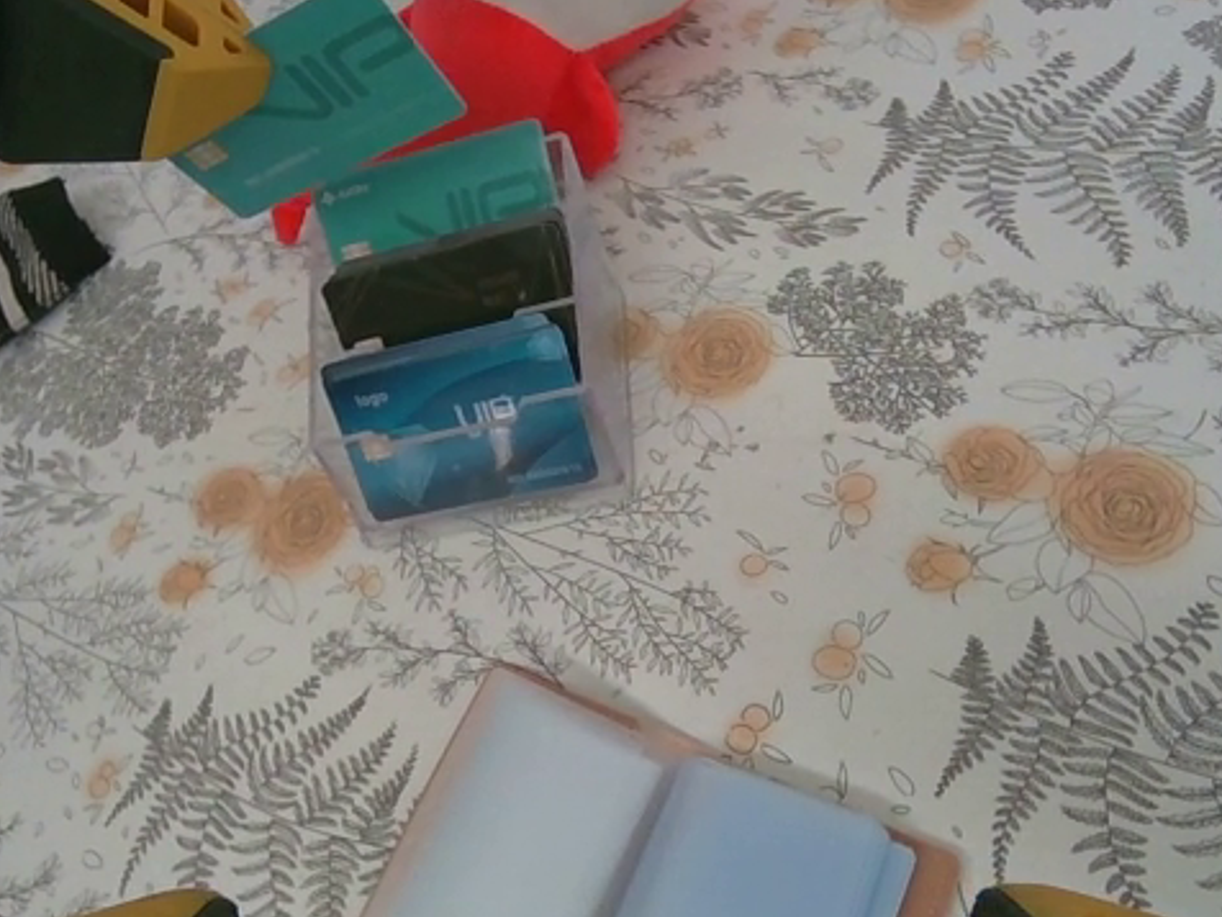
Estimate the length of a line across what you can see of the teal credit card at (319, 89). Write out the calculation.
Real size ≈ 8.0 cm
Edge pixels: (175, 164), (412, 42)
Size in the image = √((412 − 175)² + (164 − 42)²) = 267 px
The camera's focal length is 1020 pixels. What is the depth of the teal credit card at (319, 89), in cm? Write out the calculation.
Distance = focal length × real size / size in the image = 1020 × 8.0 / 267 = 30.6 cm
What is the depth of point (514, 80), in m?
0.41
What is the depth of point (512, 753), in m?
0.31
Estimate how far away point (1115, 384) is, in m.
0.32
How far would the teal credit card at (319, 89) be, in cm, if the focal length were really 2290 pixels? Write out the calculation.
Distance = focal length × real size / size in the image = 2290 × 8.0 / 267 = 68.6 cm
